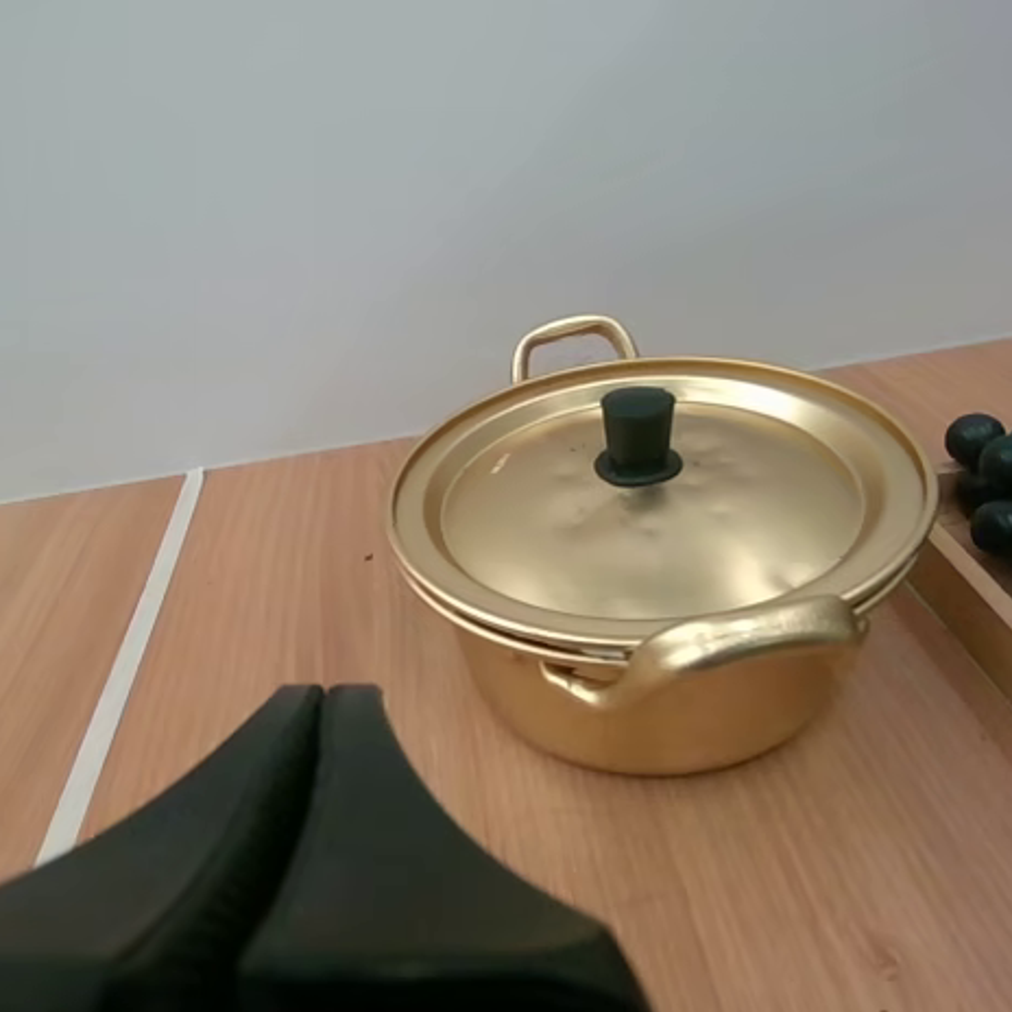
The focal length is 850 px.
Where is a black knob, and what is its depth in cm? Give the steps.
Position in the image: (640, 435)
Edge pixels: (637, 387), (637, 487)
Span in pixels = 487 - 387 = 100 px
Physical span ≈ 3.2 cm
Depth = focal length × physical span / span in pixels = 850 × 3.2 / 100 = 27.2 cm
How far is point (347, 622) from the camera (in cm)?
35.9
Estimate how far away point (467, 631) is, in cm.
24.3
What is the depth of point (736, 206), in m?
0.43
